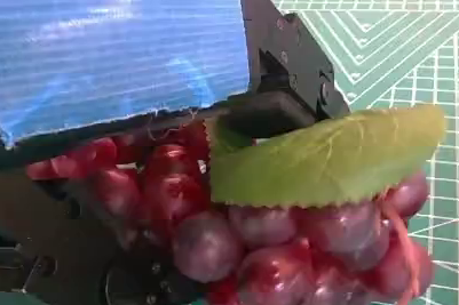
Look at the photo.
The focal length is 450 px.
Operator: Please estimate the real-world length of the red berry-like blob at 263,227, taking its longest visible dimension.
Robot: 15 mm.
